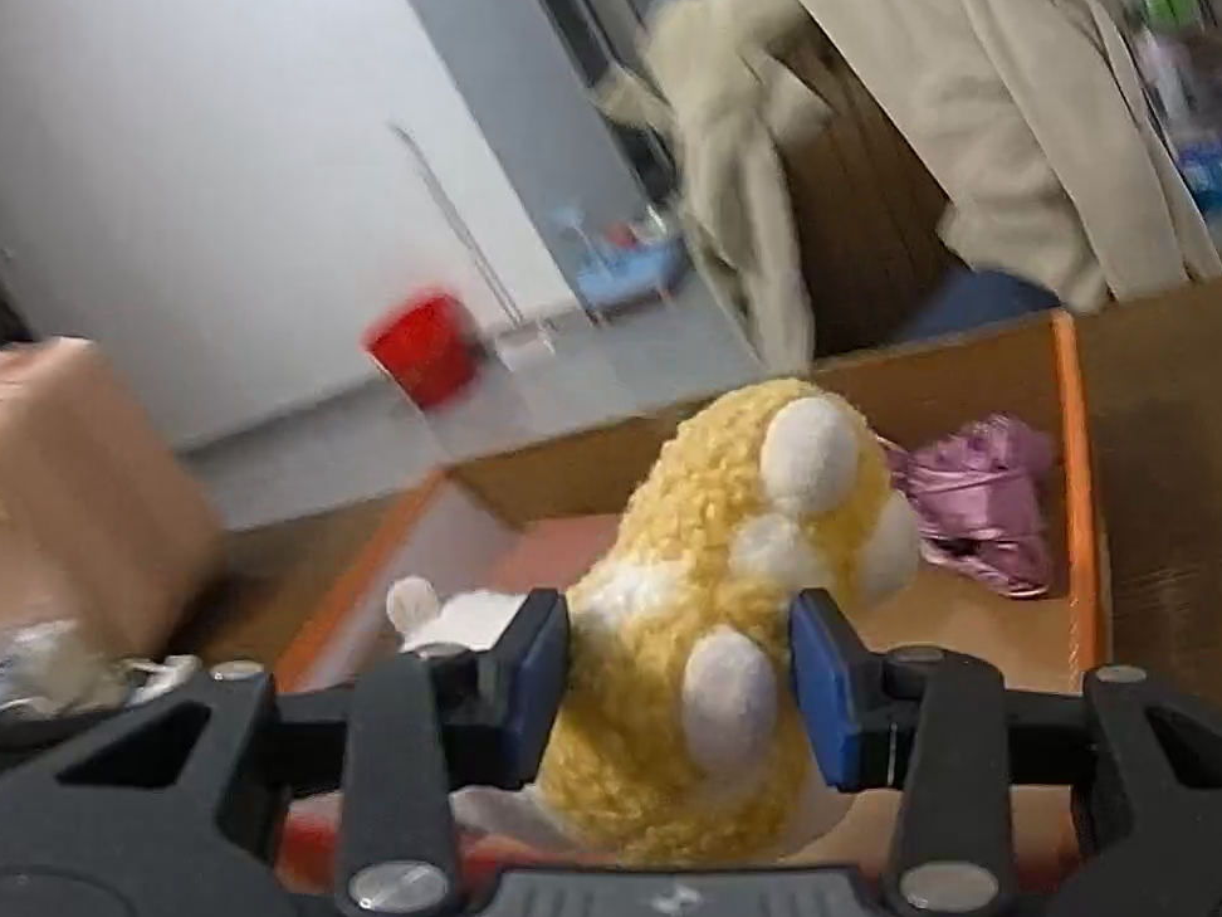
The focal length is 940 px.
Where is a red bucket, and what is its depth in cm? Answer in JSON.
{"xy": [421, 350], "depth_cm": 294.5}
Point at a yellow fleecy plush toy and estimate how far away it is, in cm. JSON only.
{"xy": [679, 752], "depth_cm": 13.0}
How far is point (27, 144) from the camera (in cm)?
313.1
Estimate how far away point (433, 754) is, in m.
0.076
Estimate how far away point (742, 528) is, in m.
0.147
